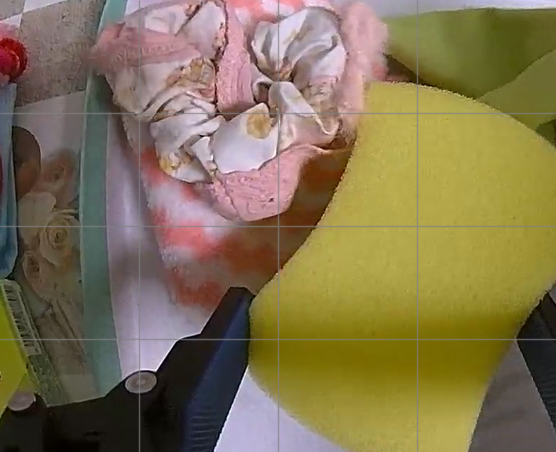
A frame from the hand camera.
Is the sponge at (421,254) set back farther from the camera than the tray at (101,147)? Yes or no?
no
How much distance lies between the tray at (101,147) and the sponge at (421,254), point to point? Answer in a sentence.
The segment joining the tray at (101,147) and the sponge at (421,254) has a length of 121 mm.
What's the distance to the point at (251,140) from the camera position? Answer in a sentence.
The distance from the camera to the point at (251,140) is 118 mm.
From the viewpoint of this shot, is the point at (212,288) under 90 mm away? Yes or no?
no
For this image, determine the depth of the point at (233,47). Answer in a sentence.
The point at (233,47) sits 126 mm from the camera.
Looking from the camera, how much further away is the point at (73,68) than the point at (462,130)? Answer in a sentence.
The depth of the point at (73,68) minus the depth of the point at (462,130) comes out to 85 mm.
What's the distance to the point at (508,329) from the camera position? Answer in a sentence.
The depth of the point at (508,329) is 95 mm.
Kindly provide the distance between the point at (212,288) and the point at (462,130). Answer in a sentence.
Going straight from the point at (212,288) to the point at (462,130) covers 94 mm.
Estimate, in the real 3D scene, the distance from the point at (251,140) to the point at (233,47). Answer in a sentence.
The point at (251,140) and the point at (233,47) are 32 mm apart.
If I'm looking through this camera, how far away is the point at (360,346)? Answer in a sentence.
Relative to the camera, the point at (360,346) sits at a depth of 104 mm.
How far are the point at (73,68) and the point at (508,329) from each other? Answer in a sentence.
The actual distance between the point at (73,68) and the point at (508,329) is close to 209 mm.
